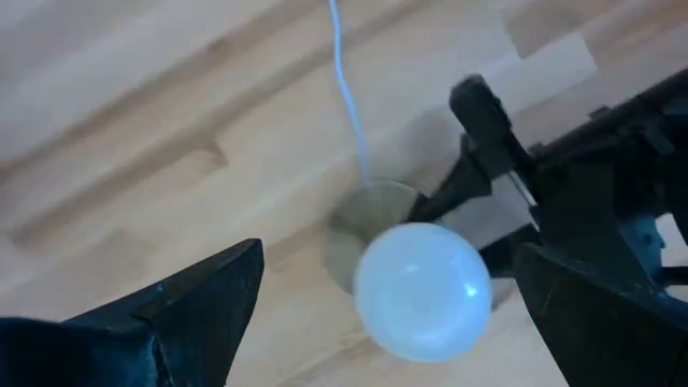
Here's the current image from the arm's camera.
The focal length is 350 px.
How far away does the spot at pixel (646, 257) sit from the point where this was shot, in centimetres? 15.3 centimetres
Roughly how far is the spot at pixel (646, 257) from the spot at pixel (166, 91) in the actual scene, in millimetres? 319 millimetres
